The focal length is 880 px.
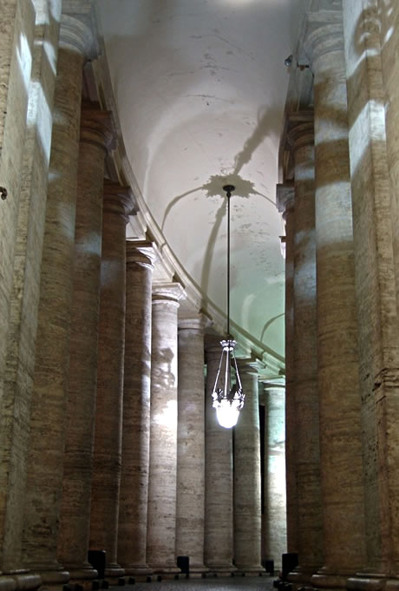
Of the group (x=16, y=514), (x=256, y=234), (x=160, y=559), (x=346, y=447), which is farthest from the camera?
(x=256, y=234)

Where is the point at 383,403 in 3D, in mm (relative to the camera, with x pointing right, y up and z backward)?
(1492, -878, -7141)

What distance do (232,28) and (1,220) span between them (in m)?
10.8

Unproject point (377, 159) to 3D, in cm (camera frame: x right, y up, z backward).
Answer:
(159, 122, -788)

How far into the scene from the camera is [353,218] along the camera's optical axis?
8539 mm

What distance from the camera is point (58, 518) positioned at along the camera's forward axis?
9852 millimetres

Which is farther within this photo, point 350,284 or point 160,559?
point 160,559

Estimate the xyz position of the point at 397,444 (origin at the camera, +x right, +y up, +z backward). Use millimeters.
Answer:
(1579, -1188, -7027)

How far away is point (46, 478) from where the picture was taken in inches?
383

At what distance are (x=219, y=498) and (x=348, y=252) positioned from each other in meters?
16.6

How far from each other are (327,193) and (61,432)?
14.5 feet

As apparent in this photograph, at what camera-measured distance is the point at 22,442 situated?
763cm

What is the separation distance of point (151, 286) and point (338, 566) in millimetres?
11985

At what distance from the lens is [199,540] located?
23.4 meters

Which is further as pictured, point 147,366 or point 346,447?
point 147,366

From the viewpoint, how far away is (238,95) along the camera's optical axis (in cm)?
1883

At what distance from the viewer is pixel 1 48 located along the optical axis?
7004 millimetres

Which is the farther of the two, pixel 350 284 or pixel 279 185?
pixel 279 185

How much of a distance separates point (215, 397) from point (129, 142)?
226 inches

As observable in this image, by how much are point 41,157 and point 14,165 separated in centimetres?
126

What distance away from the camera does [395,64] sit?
752 cm

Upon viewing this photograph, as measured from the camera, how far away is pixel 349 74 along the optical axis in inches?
348

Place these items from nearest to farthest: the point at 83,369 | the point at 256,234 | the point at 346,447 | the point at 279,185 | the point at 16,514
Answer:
1. the point at 16,514
2. the point at 346,447
3. the point at 83,369
4. the point at 279,185
5. the point at 256,234
